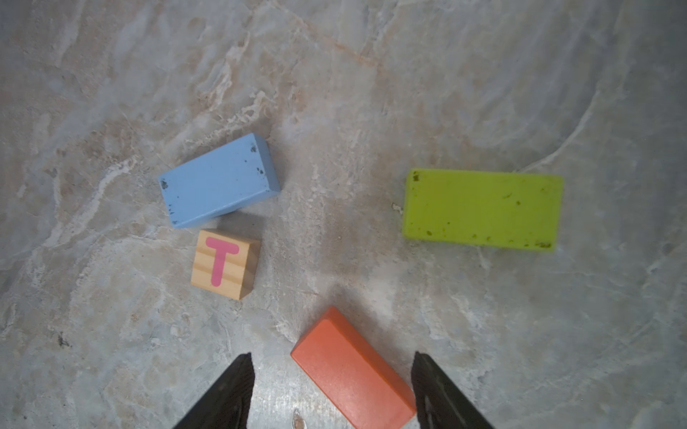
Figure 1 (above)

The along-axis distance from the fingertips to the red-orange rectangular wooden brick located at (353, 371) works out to 1.5cm.
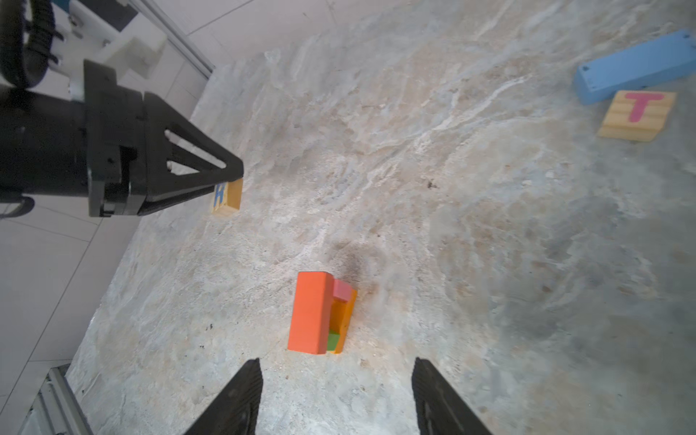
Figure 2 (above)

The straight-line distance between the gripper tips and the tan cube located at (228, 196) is 17.2cm.
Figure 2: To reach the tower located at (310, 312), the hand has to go left.
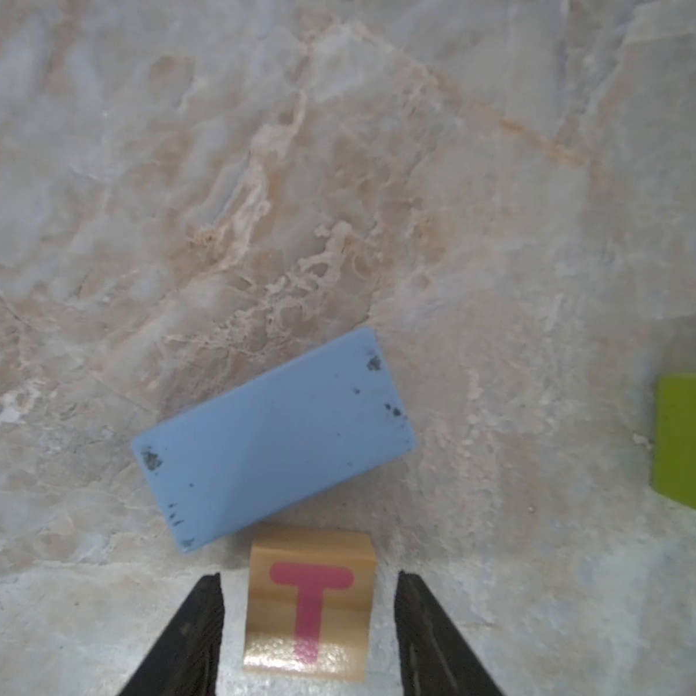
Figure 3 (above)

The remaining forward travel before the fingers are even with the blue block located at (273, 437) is 1.2cm.
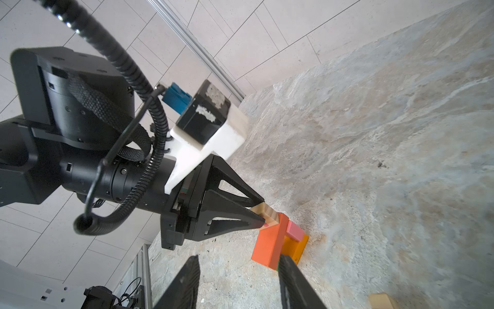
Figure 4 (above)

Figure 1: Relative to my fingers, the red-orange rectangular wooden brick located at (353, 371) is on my right.
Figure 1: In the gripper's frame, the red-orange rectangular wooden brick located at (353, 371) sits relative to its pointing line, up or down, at 2.4cm down.
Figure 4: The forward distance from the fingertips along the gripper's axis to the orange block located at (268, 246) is 8.0cm.
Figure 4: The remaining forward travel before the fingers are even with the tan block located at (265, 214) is 9.2cm.
